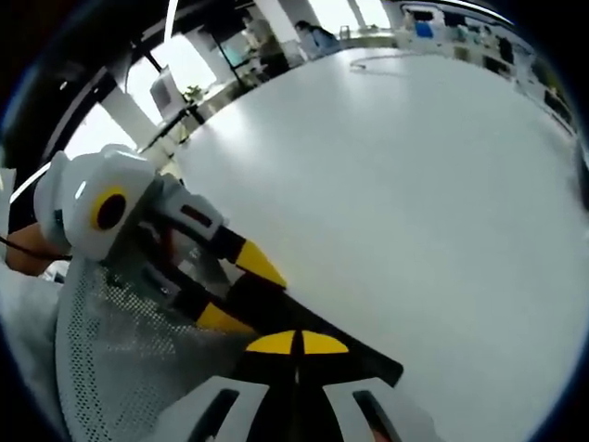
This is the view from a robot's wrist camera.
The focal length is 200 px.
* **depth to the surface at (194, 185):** 36 cm
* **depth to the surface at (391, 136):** 22 cm
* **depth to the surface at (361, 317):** 12 cm
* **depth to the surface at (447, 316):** 10 cm
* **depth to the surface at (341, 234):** 17 cm
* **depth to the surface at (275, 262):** 18 cm
